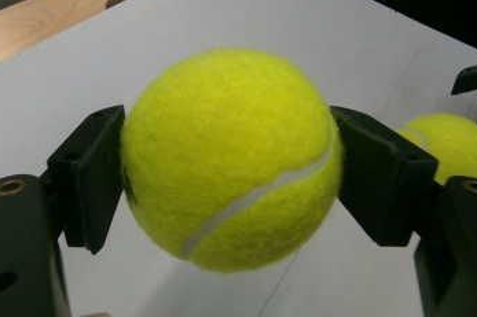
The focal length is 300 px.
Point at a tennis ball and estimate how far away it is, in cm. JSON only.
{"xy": [231, 148], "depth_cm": 5.7}
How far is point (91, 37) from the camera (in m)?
0.303
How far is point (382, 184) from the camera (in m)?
0.079
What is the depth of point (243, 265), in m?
0.070
